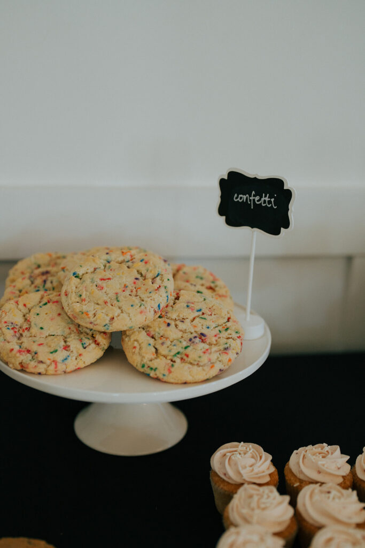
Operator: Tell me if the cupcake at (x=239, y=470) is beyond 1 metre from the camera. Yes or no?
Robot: No
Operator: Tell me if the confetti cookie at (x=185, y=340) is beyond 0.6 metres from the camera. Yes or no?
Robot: No
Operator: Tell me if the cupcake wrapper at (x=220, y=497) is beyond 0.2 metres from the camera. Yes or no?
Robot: Yes
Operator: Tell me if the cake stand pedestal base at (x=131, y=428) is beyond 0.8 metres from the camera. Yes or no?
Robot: No
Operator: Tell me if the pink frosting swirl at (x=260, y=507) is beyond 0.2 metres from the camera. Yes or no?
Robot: Yes
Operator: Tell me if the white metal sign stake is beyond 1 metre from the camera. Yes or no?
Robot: No
